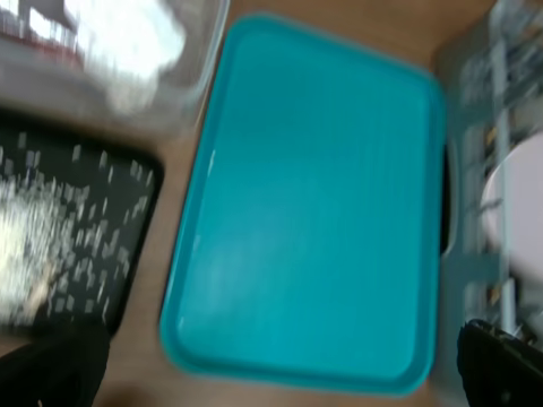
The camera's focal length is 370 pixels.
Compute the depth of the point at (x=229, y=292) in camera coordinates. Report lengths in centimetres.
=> 38.1
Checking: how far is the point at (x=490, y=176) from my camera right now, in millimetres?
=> 411
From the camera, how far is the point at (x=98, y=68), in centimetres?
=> 35.1
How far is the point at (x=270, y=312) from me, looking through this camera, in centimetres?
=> 38.8
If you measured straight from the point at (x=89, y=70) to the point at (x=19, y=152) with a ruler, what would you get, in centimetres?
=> 10.3
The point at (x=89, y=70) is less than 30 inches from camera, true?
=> yep
